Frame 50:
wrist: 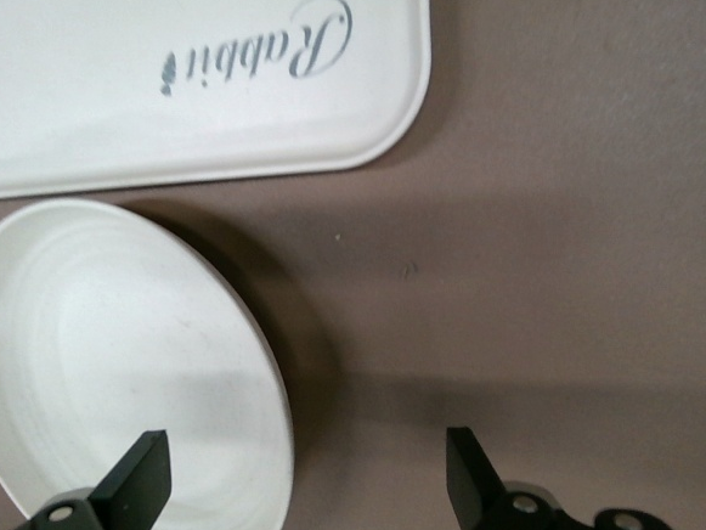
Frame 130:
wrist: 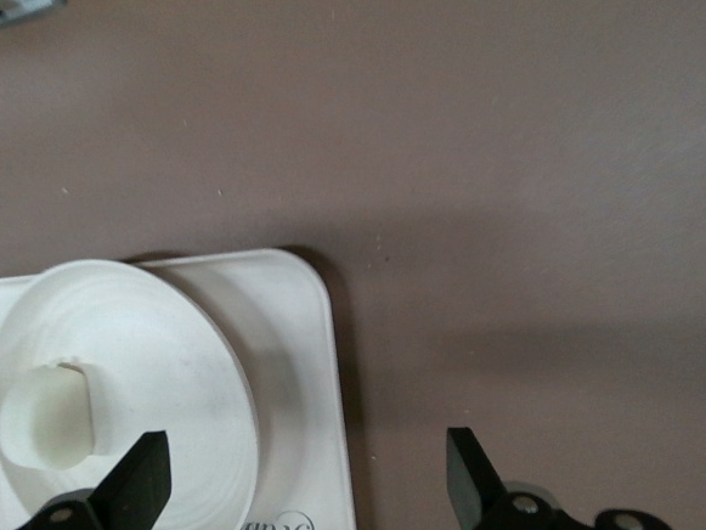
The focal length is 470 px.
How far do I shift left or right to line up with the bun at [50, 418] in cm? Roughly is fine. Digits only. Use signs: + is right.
-15

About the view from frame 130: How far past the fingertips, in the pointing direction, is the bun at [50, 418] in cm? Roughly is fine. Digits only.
9

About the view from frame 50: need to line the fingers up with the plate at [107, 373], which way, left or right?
left

